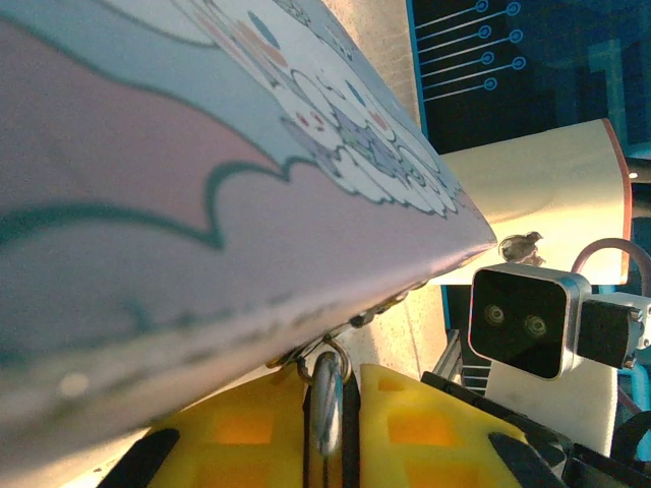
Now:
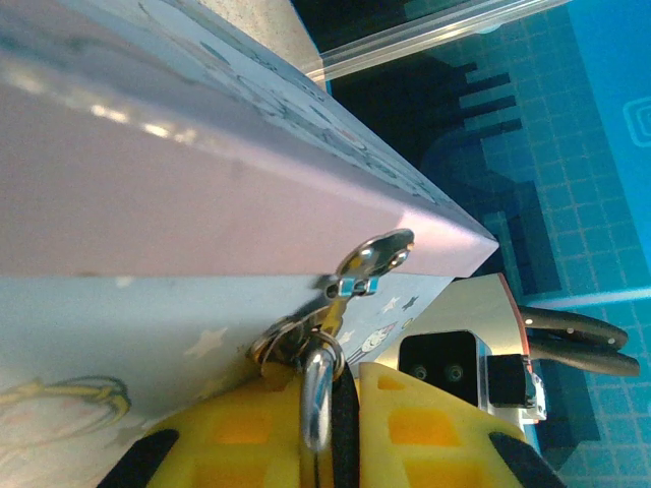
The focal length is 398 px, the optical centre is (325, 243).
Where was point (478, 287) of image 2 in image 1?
[577, 136]
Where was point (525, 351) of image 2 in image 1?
[627, 212]
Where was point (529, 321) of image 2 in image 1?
[633, 175]
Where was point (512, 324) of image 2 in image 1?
[615, 179]
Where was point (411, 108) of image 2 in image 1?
out of view
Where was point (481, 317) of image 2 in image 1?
[577, 172]
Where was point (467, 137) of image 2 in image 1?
out of view
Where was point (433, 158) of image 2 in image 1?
out of view
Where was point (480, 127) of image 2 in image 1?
out of view
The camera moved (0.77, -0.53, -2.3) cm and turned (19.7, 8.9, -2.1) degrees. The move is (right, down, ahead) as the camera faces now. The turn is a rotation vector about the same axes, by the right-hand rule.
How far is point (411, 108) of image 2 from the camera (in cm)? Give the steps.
In image 1: out of view, so can't triangulate
Depth by eye ≈ 71.0 cm
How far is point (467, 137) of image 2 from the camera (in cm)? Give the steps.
In image 1: out of view, so can't triangulate
Depth by eye ≈ 66.5 cm
